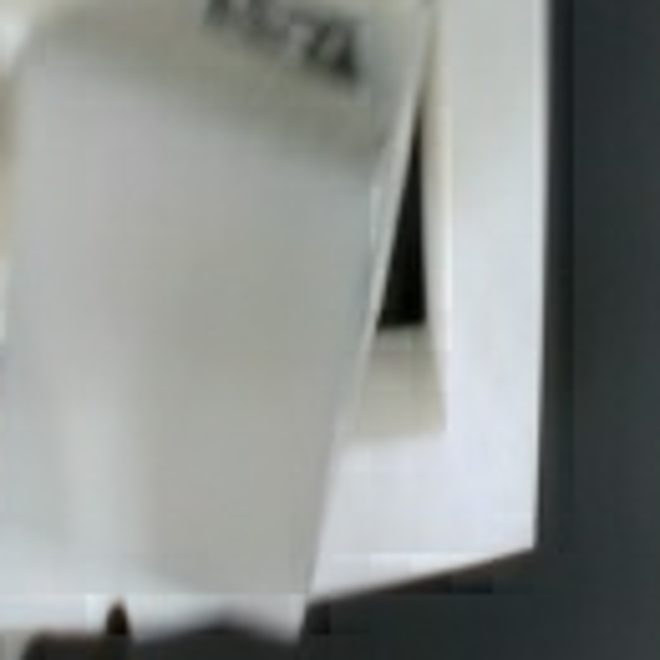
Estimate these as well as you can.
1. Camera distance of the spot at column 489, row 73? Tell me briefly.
Around 145 mm.
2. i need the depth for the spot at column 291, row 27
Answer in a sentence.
I'd estimate 107 mm.
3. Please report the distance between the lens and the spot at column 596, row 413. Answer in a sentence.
The spot at column 596, row 413 sits about 199 mm away.
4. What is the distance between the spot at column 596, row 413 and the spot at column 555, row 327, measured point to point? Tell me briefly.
Close to 19 mm.
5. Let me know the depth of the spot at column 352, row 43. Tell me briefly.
Estimated at 112 mm.
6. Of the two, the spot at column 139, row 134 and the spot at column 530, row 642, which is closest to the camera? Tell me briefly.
Going with the spot at column 139, row 134.
